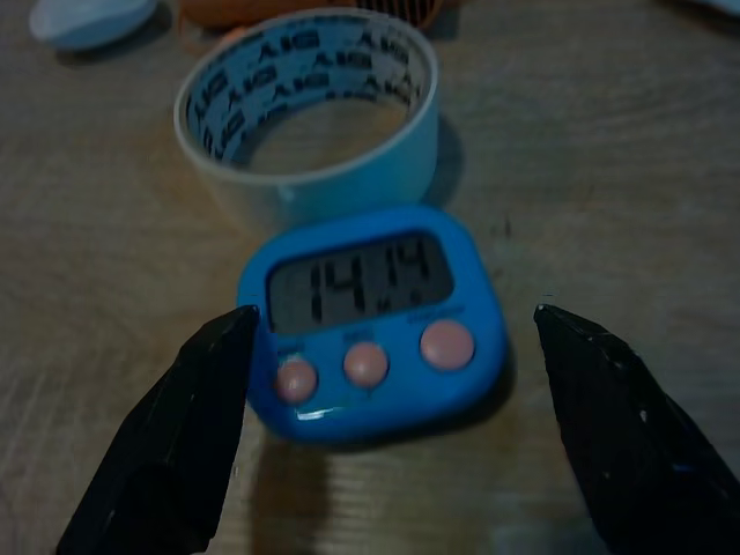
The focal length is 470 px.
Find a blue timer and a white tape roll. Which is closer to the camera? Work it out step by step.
Blue timer: pixel (382, 341), depth ≈ 11.4 cm
White tape roll: pixel (309, 57), depth ≈ 18.0 cm
Compare the depths: 11.4 < 18.0
Closer to the camera: blue timer
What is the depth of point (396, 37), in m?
0.162
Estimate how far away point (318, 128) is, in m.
0.185
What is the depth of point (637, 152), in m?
0.164
